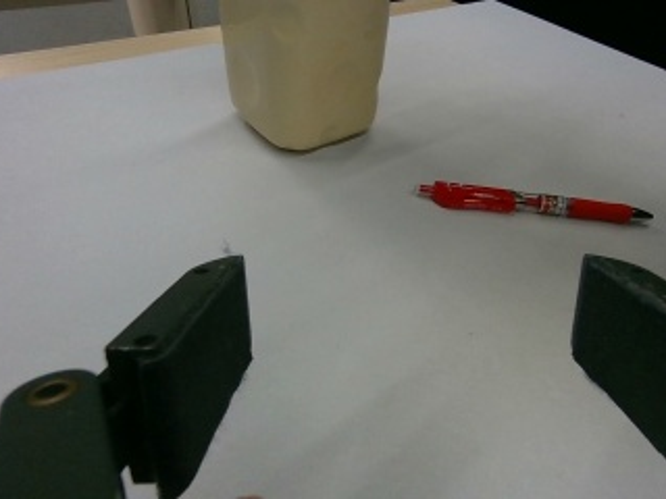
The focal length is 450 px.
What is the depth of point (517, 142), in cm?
34.6
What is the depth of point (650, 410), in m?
0.08
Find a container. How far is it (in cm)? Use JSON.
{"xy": [304, 69], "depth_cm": 25.3}
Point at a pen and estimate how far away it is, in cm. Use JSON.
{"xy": [533, 202], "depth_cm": 27.6}
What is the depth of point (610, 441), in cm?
17.8
